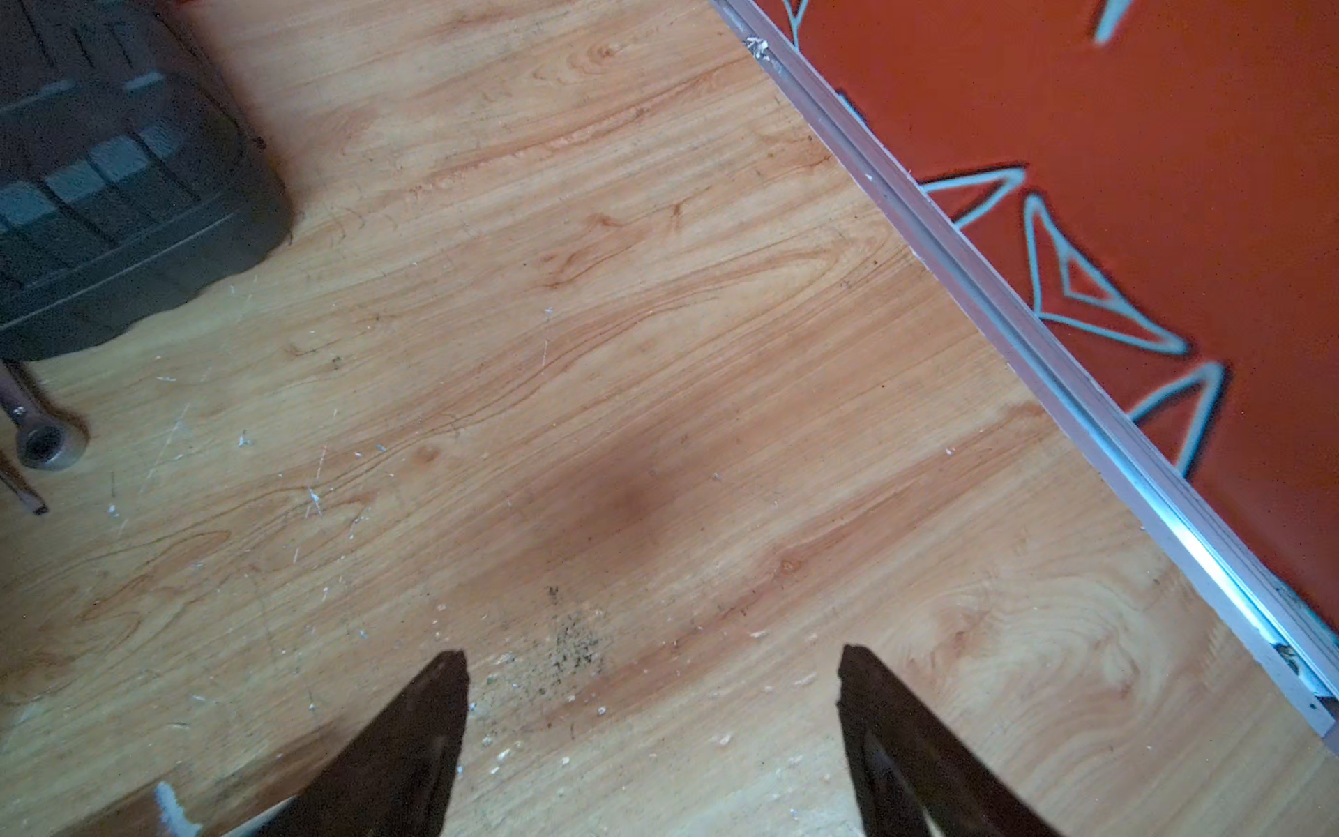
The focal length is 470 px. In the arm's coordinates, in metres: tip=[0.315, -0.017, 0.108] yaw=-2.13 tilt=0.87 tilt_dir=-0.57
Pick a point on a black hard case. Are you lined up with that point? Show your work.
Black hard case: pixel (108, 219)
Going straight down, the gripper lands at: (656, 653)
Gap right in the image ≈ -0.212 m
Gap up in the image ≈ 0.140 m
Image right, in the arm's axes = (cos(yaw), sin(yaw)) = (cos(-2.13), sin(-2.13)) = (-0.531, -0.848)
Image up, in the arm's axes = (-sin(yaw), cos(yaw)) = (0.848, -0.531)
Move = gap right × image right + gap up × image up = -0.212 × (-0.531, -0.848) + 0.140 × (0.848, -0.531) = (0.231, 0.105) m
Goal = tip + move = (0.315, -0.017) + (0.231, 0.105) = (0.546, 0.088) m
Length of the move = √(0.231² + 0.105²) = 0.254 m
Lined up (within 0.02 m)? 0.254 ≥ 0.02, so no
